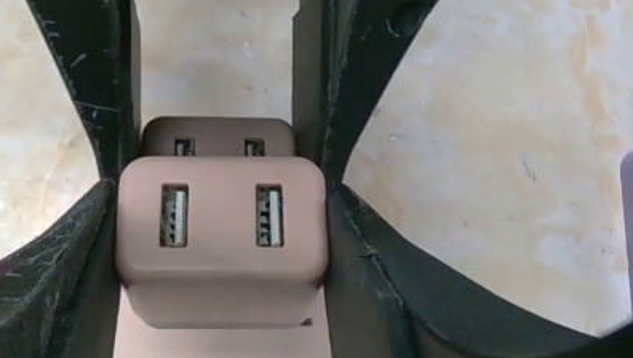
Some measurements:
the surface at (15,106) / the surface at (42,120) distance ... 12 mm.
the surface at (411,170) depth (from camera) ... 264 mm.
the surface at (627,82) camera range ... 288 mm.
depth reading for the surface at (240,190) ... 133 mm.
